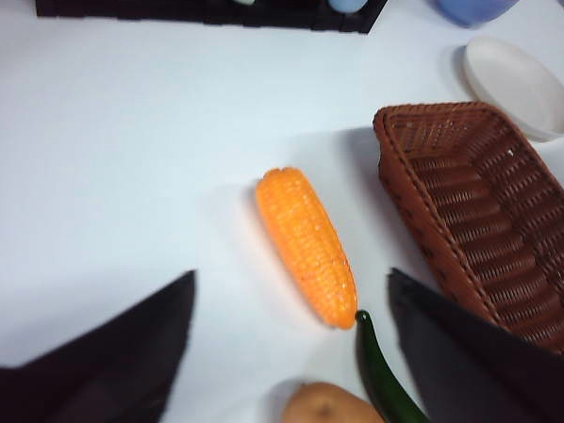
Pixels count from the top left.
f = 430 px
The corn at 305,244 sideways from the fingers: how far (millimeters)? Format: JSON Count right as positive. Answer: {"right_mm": 9}
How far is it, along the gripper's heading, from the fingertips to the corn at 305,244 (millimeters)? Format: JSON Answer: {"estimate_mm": 173}
